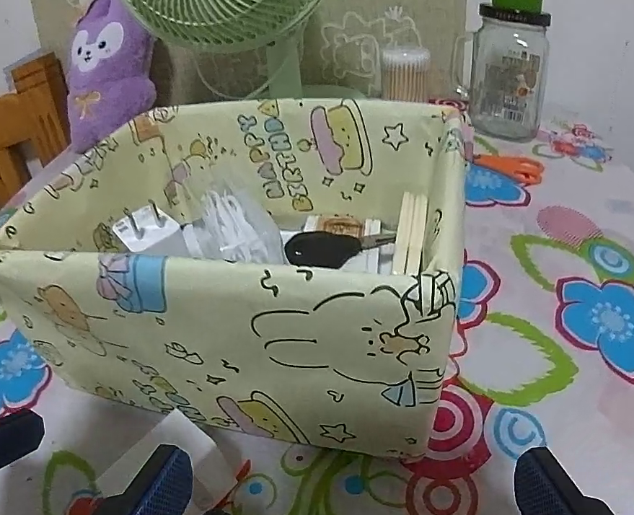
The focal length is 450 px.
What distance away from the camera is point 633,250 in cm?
26.9

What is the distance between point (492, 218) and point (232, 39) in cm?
26.8

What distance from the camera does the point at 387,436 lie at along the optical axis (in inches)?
5.97

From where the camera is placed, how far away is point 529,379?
0.19 meters

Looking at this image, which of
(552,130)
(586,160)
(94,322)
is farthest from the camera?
(552,130)

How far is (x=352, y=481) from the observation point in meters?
0.16

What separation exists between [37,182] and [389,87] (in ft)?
1.46

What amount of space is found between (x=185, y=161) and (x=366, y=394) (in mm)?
204

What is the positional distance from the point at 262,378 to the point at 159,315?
0.134 feet

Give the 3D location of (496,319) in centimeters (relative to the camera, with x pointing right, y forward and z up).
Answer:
(9.8, 22.7, -3.2)

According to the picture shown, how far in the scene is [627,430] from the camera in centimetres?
16.2

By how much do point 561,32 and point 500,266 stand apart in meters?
0.41

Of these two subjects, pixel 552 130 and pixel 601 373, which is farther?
pixel 552 130

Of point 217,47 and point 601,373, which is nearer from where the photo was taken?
point 601,373

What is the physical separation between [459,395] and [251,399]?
0.10m

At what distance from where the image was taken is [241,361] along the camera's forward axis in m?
0.14

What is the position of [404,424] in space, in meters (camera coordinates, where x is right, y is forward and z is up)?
(0.030, 0.145, -0.058)

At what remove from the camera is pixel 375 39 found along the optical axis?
515mm

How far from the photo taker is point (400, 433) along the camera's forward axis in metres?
0.15

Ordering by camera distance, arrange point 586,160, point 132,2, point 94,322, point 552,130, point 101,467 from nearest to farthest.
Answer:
point 94,322, point 101,467, point 132,2, point 586,160, point 552,130

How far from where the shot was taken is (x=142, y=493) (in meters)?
0.08

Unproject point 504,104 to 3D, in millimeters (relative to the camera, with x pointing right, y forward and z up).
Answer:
(182, 401, 160)

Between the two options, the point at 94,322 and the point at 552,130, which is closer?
the point at 94,322
